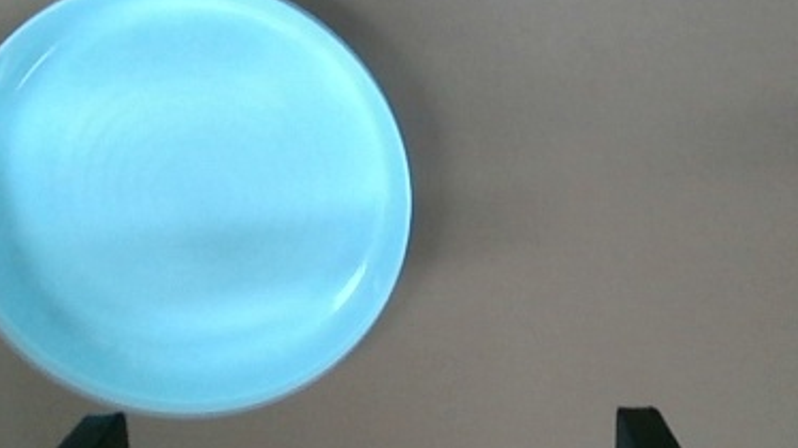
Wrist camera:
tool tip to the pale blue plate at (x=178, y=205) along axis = 19 centimetres
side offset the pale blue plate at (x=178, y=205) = 9 centimetres left
